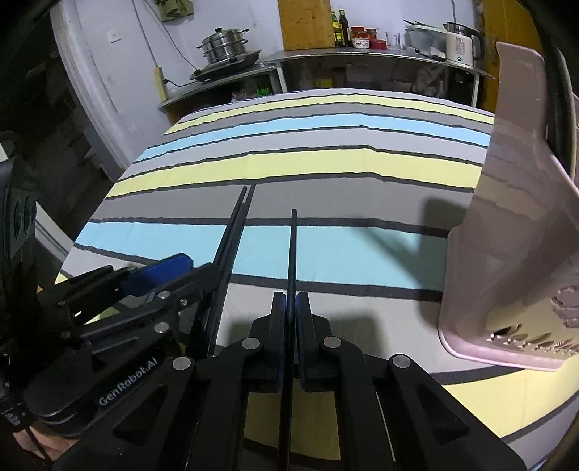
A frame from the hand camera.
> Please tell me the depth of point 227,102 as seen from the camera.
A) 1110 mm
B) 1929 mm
A) 1110 mm
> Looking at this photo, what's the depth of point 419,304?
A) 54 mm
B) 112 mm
B) 112 mm
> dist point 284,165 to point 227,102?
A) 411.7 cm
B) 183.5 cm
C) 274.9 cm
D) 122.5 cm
D) 122.5 cm
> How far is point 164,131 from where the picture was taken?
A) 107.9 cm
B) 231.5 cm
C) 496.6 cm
A) 107.9 cm
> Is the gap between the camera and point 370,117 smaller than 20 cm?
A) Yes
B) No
B) No
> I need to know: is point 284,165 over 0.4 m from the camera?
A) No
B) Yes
A) No
